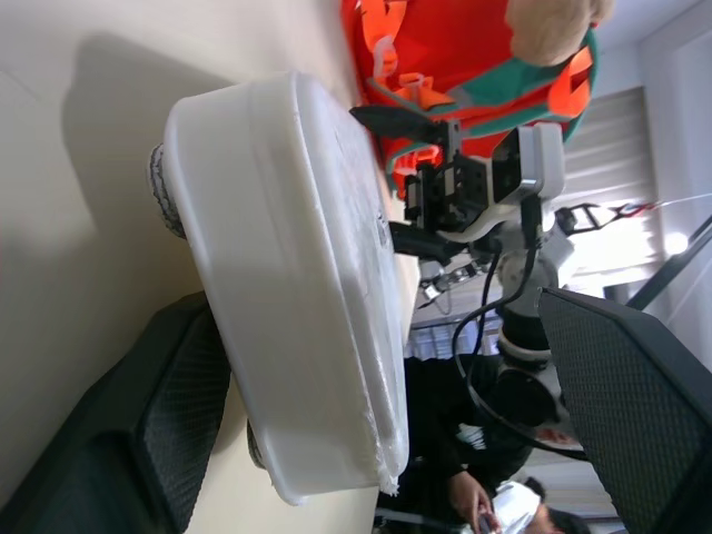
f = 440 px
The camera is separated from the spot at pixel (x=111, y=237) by 3 inches.
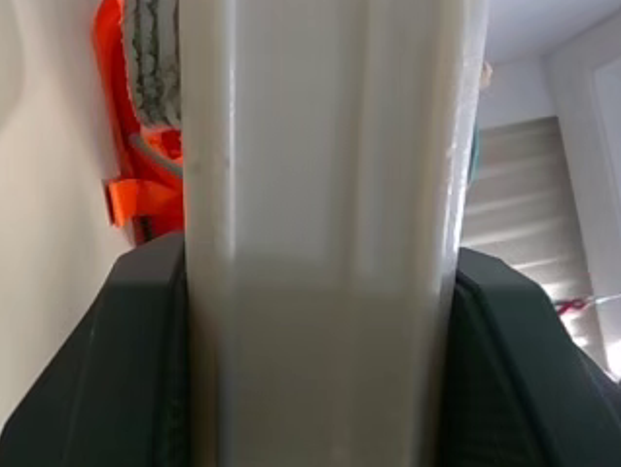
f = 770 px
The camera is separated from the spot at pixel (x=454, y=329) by 3 inches.
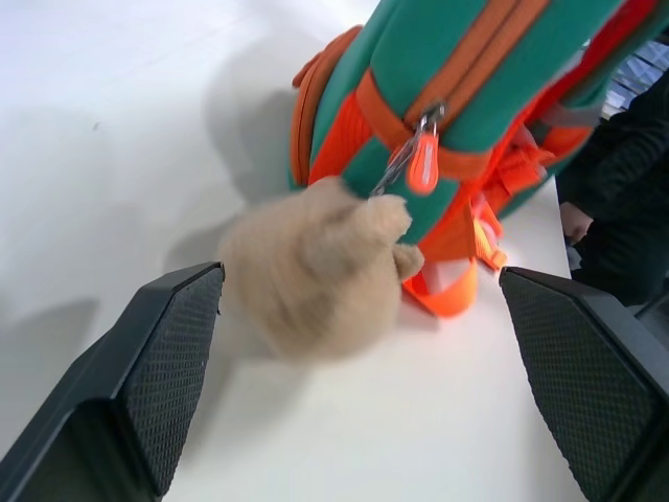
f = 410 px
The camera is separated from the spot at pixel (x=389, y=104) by 6 inches.
